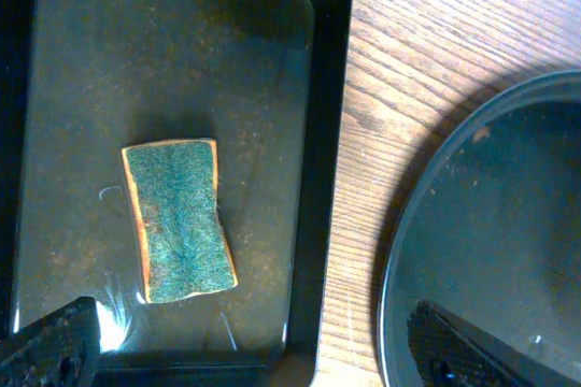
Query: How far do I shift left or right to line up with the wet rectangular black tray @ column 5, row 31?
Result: 5.2 inches left
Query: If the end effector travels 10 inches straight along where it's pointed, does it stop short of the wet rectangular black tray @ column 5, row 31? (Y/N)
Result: N
